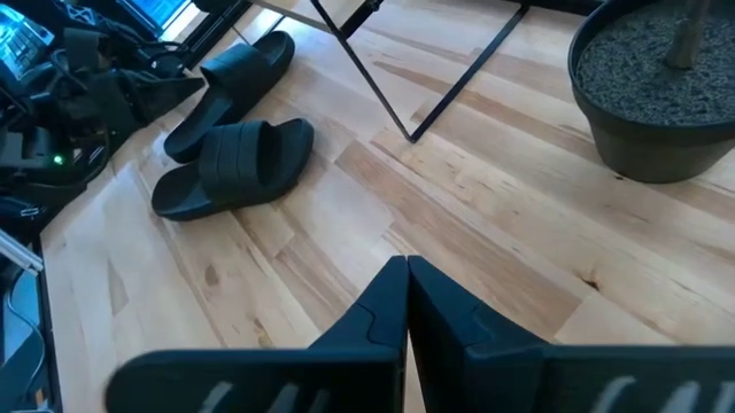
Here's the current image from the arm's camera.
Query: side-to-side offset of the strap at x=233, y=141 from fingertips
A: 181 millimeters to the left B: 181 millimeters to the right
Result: A
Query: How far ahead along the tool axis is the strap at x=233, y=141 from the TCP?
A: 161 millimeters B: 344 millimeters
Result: B
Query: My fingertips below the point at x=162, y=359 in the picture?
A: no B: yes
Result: A
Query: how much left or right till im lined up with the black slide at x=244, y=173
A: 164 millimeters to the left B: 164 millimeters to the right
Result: A
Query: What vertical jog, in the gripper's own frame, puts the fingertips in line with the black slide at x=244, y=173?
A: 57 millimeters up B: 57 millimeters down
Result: B
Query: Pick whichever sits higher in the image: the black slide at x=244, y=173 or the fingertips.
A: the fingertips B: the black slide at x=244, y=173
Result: B
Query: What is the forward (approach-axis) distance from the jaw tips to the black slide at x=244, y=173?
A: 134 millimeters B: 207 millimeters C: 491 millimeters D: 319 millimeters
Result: D
